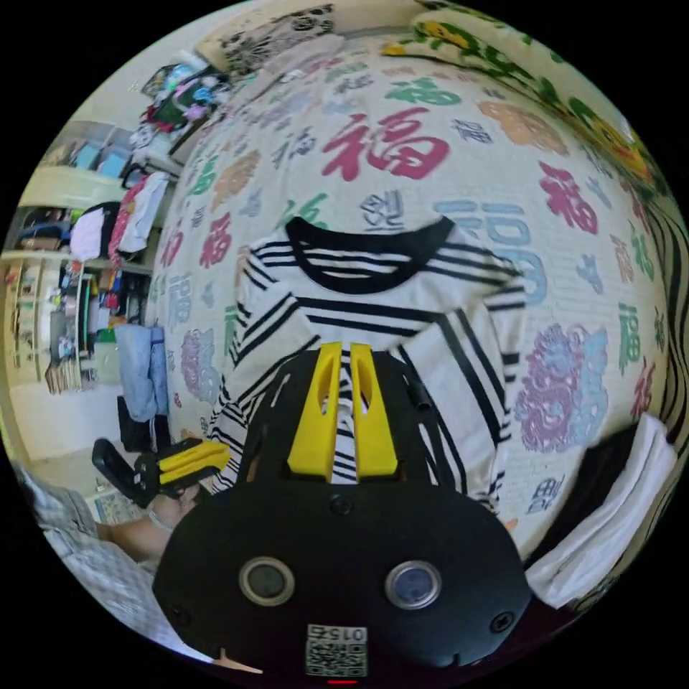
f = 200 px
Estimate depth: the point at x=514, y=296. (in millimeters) ~167mm
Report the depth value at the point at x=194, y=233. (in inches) ~14.9in
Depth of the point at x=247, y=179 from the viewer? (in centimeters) ~30.5cm
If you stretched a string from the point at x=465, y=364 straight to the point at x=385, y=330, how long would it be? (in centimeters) ~9.6cm
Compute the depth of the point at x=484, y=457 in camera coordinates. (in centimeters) ~18.3cm
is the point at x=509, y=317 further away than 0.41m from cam nope
